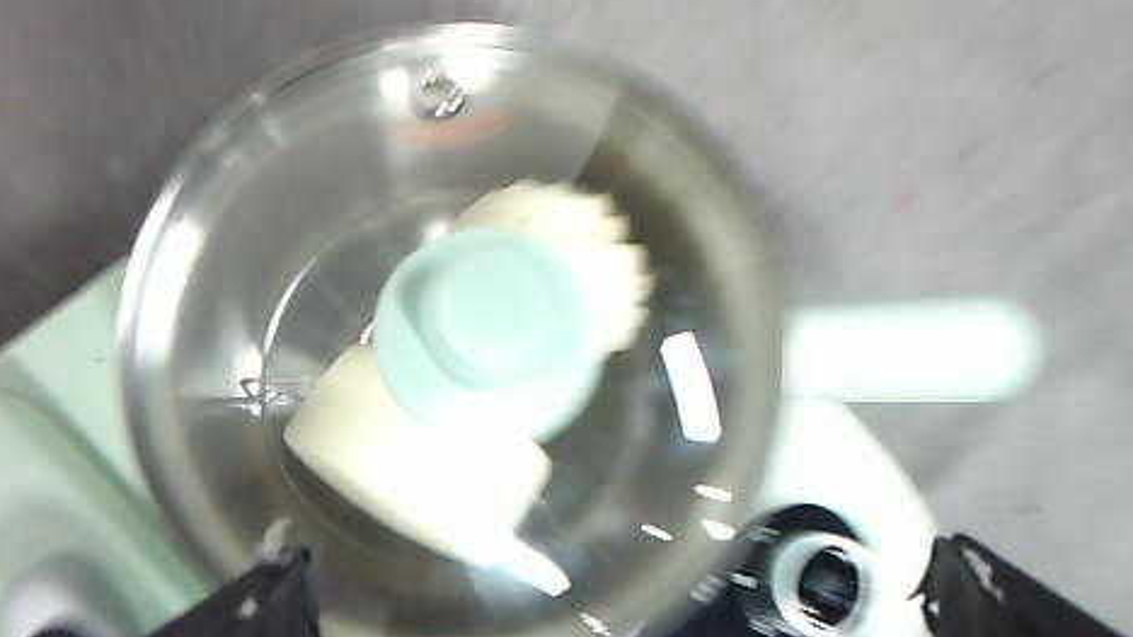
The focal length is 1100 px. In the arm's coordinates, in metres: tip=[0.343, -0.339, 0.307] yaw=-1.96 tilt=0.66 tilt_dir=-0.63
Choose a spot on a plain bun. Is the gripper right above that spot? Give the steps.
Plain bun: pixel (417, 456)
Where the gripper would land: (525, 605)
Error right in the image: about -0.027 m
Error up in the image: about 0.034 m
Image right, in the arm's axes = (cos(yaw), sin(yaw)) = (cos(-1.96), sin(-1.96)) = (-0.379, -0.925)
Image up, in the arm's axes = (-sin(yaw), cos(yaw)) = (0.925, -0.379)
Move = error right * image right + error up * image up = -0.027 * (-0.379, -0.925) + 0.034 * (0.925, -0.379) = (0.042, 0.012) m
Goal = tip + move = (0.343, -0.339) + (0.042, 0.012) = (0.385, -0.327) m
Length of the move = sqrt(0.042^2 + 0.012^2) = 0.044 m
Lined up (within 0.02 m)? 0.044 >= 0.02, so no
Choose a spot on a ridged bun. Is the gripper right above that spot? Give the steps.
Ridged bun: pixel (604, 248)
Where the gripper would land: (525, 605)
Error right in the image: about 0.015 m
Error up in the image: about 0.084 m
Image right, in the arm's axes = (cos(yaw), sin(yaw)) = (cos(-1.96), sin(-1.96)) = (-0.379, -0.925)
Image up, in the arm's axes = (-sin(yaw), cos(yaw)) = (0.925, -0.379)
Move = error right * image right + error up * image up = 0.015 * (-0.379, -0.925) + 0.084 * (0.925, -0.379) = (0.072, -0.046) m
Goal = tip + move = (0.343, -0.339) + (0.072, -0.046) = (0.415, -0.385) m
Length of the move = sqrt(0.072^2 + (-0.046)^2) = 0.085 m
Lined up (within 0.02 m)? 0.085 >= 0.02, so no
